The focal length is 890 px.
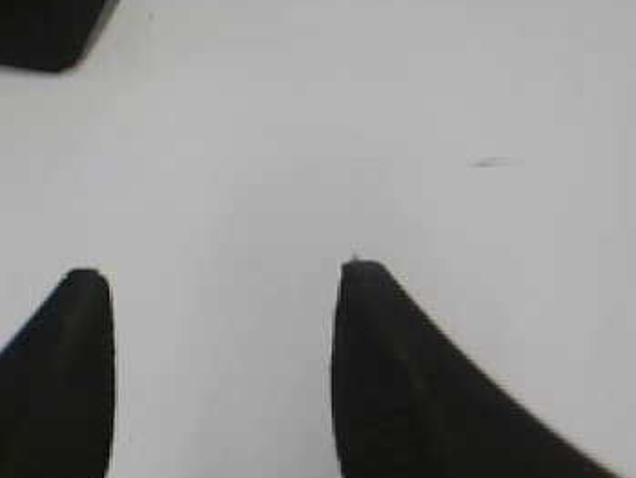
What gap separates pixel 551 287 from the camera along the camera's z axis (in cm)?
38.2

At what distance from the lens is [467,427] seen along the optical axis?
0.278ft

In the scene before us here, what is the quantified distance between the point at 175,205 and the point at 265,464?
0.113 metres

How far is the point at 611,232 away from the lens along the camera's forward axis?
40.0 centimetres

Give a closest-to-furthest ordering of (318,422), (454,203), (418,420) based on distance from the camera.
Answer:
(418,420), (318,422), (454,203)

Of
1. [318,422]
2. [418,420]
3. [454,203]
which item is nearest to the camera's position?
[418,420]

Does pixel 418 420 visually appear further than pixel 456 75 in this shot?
No

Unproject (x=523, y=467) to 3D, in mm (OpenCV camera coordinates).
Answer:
(17, 19, 79)

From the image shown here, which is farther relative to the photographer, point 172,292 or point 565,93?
point 565,93

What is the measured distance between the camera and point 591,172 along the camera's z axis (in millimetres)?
415

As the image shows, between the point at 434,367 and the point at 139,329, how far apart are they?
267 millimetres

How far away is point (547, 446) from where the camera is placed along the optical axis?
0.083m

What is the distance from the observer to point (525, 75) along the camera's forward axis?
1.445 ft

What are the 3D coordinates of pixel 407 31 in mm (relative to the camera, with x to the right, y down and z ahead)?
(45, -103, 445)

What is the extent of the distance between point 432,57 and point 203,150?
12.7cm

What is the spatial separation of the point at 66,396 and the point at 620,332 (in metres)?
0.324

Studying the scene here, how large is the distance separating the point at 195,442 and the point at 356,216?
0.118 meters

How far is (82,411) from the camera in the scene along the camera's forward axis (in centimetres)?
9.5

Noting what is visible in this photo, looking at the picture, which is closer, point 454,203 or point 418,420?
point 418,420

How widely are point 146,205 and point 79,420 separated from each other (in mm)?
287

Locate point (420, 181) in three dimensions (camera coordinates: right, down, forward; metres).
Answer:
(0.045, -0.026, 0.401)

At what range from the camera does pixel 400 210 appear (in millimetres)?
392

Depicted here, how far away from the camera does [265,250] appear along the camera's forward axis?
37.3 centimetres
